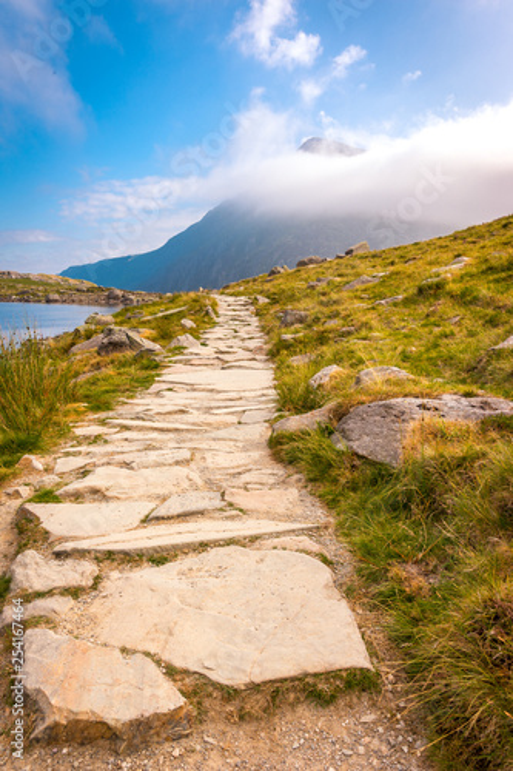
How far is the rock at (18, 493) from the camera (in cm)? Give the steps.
Edge pixels: (4, 490), (31, 493)
Actual size ≈ 25.3 cm
Apparent size = √((31 − 4)² + (493 − 490)²) = 27 px
Focal length ≈ 380 px
Distance = focal length × actual size / apparent size = 380 × 25.3 / 27 = 356.1 cm
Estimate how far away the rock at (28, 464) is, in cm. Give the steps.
Edge pixels: (17, 464), (44, 468)
Actual size ≈ 29.1 cm
Apparent size = √((44 − 17)² + (468 − 464)²) = 27 px
Distance = focal length × actual size / apparent size = 380 × 29.1 / 27 = 409.6 cm
